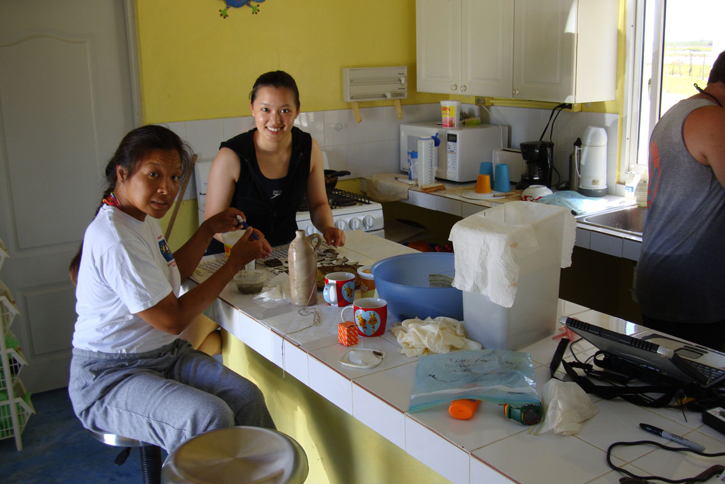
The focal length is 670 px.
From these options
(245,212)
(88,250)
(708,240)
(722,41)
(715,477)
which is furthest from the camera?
(722,41)

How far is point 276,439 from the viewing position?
1.53 metres

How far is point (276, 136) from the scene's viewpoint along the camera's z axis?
2549 millimetres

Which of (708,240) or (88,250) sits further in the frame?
(708,240)

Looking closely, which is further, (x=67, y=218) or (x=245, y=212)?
(x=67, y=218)

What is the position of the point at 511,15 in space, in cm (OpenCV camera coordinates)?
(82, -125, 371)

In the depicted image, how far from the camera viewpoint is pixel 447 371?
1.55 m

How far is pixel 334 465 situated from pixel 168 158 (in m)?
1.08

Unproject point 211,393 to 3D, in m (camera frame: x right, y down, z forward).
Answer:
(-0.43, 0.43, 1.90)

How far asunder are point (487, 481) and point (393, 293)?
709 mm

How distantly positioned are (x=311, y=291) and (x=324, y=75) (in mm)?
2494

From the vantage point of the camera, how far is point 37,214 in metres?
3.52

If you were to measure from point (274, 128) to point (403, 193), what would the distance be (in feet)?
5.63

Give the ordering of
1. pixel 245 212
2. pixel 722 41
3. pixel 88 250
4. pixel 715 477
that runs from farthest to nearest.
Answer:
pixel 722 41
pixel 245 212
pixel 88 250
pixel 715 477

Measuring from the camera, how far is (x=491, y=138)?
4.28m

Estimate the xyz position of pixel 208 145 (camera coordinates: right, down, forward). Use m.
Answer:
(-0.90, -0.56, 3.89)

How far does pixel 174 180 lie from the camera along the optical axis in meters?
1.94

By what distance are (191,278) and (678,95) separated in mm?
2640

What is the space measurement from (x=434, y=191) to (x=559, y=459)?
113 inches

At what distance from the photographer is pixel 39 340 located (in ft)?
11.8

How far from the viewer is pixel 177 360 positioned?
6.63 ft

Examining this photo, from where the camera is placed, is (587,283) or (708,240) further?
(587,283)

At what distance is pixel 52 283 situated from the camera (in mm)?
3609
